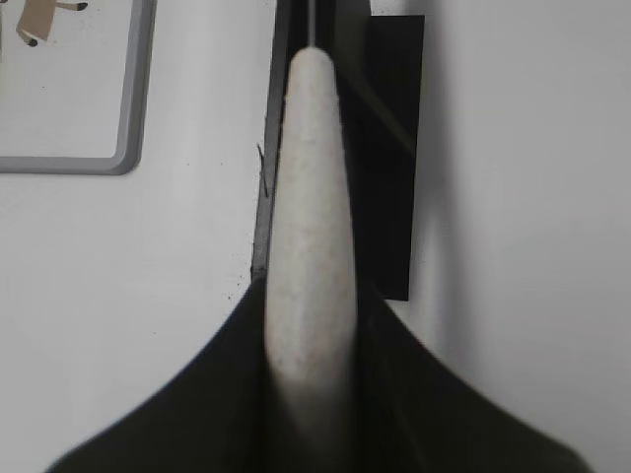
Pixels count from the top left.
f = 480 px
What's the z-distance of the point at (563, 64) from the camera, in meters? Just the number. 0.255
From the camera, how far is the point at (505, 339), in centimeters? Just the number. 24.4
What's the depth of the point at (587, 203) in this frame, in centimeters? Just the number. 24.5
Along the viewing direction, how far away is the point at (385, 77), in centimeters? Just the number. 26.8
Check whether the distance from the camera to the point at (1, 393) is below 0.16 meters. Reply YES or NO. NO
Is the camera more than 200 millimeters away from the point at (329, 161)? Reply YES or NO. NO
